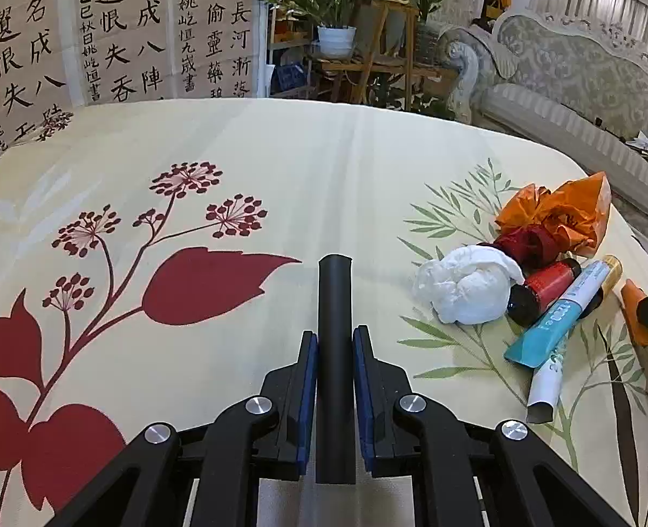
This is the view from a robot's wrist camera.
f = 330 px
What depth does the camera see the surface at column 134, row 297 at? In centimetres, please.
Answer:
Roughly 15.6 cm
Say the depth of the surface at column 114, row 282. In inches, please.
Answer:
Roughly 6.3 in
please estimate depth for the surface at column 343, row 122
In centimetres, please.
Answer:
Roughly 32.9 cm
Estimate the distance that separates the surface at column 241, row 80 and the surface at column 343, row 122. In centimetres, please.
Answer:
Roughly 85.4 cm
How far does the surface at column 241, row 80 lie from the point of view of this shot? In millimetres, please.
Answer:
Roughly 975 mm
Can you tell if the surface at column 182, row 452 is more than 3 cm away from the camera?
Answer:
Yes
